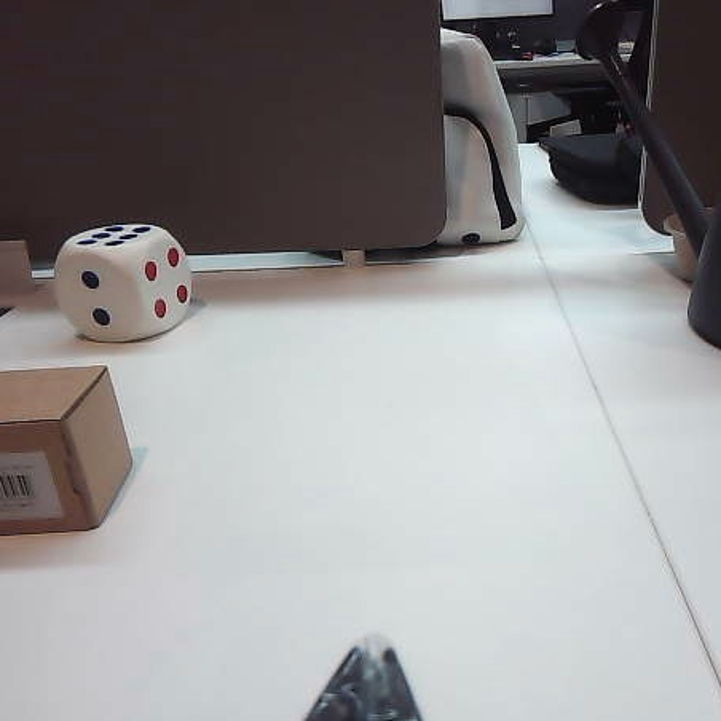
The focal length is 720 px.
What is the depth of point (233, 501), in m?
0.405
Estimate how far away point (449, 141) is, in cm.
76.1
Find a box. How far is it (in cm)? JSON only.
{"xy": [24, 449], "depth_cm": 36.5}
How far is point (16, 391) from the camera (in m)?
0.390
